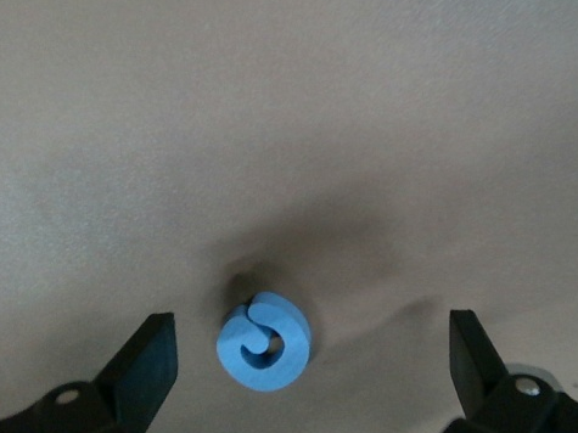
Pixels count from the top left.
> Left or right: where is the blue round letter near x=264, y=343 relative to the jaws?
left
